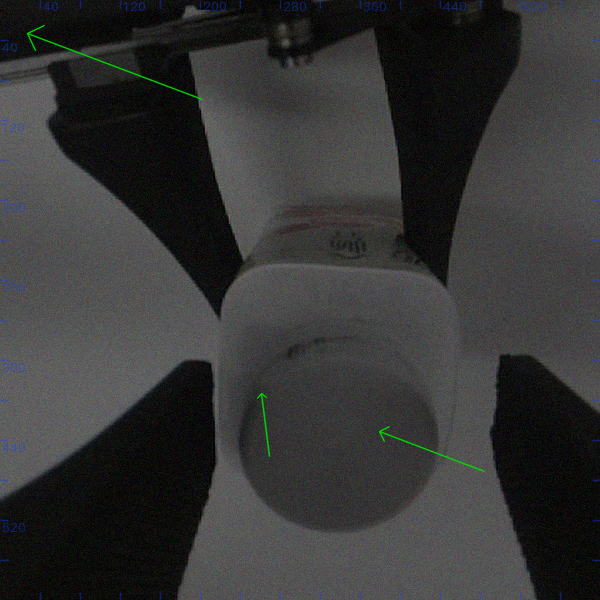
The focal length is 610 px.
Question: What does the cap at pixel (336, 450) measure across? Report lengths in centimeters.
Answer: 3.6 centimeters

